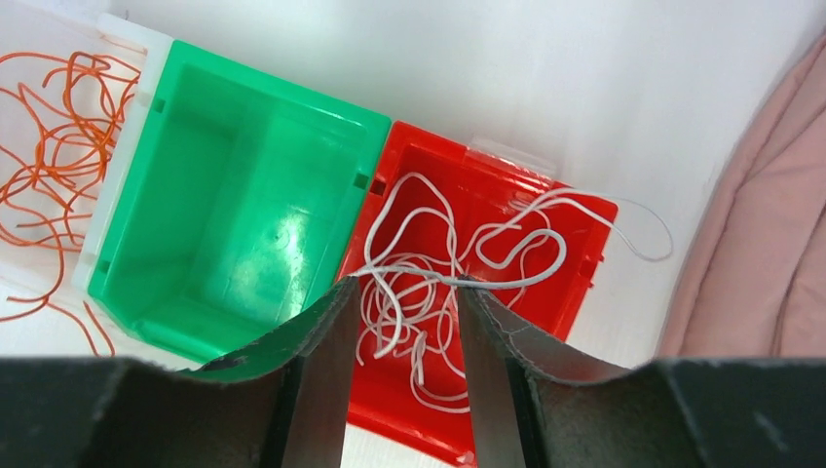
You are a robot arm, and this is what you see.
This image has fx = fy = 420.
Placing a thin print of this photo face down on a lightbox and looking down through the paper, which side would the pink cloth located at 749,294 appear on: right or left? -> left
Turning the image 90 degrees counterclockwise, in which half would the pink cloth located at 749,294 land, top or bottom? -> top
